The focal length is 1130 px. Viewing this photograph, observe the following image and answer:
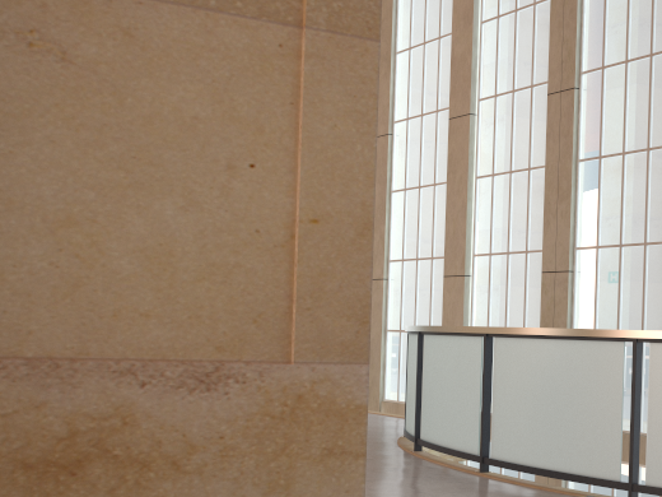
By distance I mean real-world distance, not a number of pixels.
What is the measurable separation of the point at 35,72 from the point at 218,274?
1.52 m

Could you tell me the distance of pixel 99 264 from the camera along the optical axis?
20.9ft

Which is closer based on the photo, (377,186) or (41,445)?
(41,445)

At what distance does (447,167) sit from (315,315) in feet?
60.5

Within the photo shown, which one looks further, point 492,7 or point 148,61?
point 492,7

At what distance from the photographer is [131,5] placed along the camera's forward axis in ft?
21.5

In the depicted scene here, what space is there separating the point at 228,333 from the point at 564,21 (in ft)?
55.2

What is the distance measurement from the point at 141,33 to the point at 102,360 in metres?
1.87

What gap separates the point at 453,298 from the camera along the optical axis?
24547 mm

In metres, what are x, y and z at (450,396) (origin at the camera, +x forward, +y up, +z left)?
(14.30, -1.90, -1.53)

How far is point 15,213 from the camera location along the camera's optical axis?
243 inches

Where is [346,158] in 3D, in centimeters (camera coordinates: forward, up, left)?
(716, 56, -10)

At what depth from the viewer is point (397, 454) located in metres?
15.2

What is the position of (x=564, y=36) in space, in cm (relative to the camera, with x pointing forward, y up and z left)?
(2195, 409, -453)

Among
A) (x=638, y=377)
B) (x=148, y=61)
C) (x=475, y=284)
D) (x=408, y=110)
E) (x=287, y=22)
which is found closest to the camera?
(x=148, y=61)

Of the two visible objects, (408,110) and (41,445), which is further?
(408,110)

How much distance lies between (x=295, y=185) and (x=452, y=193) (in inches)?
714

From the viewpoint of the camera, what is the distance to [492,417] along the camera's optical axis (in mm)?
13229

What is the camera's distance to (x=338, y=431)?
7.03 m

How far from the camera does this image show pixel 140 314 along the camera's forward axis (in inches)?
255

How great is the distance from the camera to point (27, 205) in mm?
6196

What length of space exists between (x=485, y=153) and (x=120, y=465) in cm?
1867

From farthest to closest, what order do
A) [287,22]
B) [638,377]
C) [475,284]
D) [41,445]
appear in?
[475,284]
[638,377]
[287,22]
[41,445]
